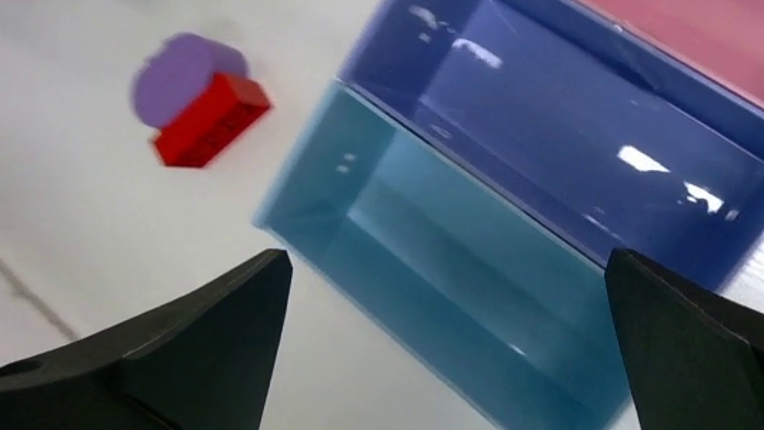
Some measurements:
1. how far left-right is the purple lego relative to the hand
[inches]
Left: 6.0 inches
2. Measured only along the gripper's pointing direction, how far away from the fingertips is the purple lego (inches)?
6.7 inches
